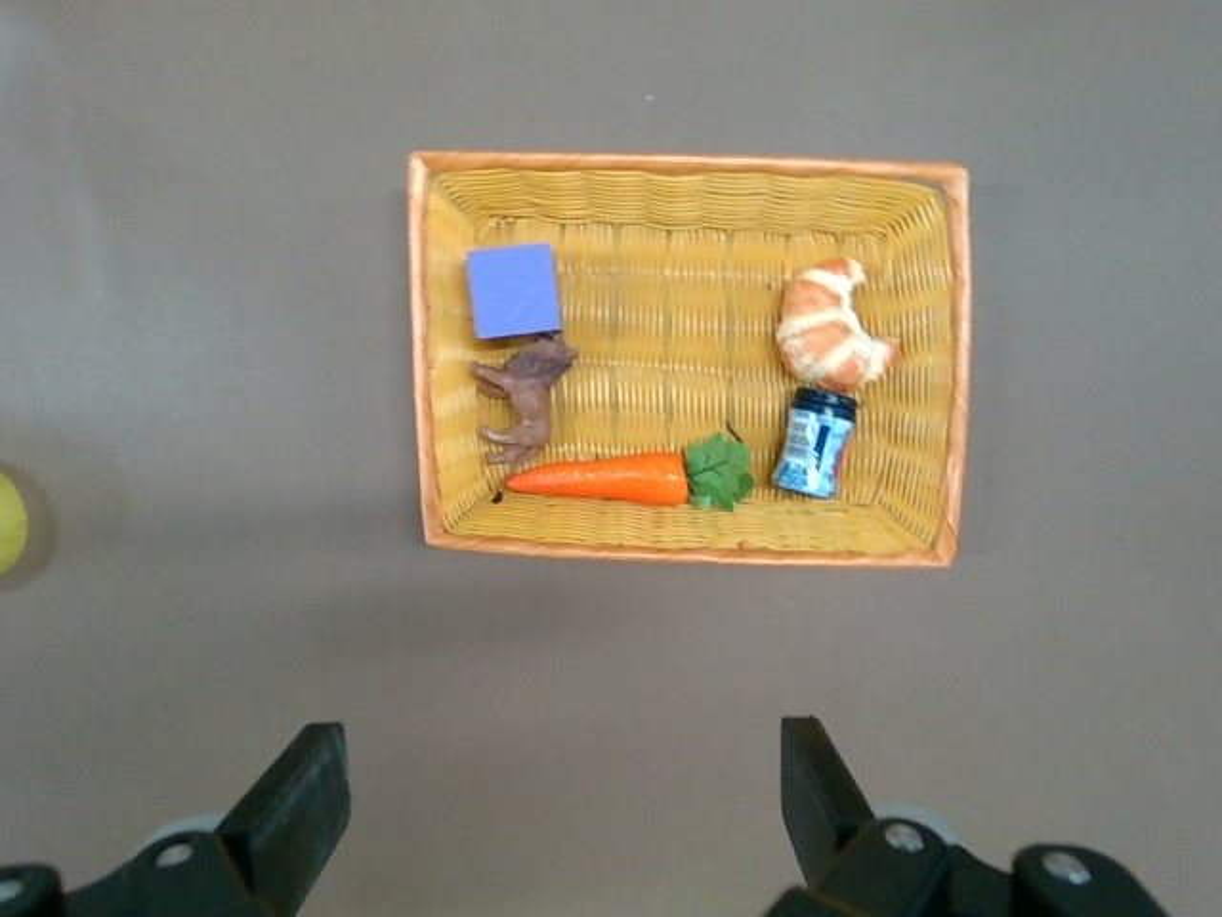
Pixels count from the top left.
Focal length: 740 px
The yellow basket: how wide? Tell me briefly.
Measured across, the yellow basket comes to 39.5cm.

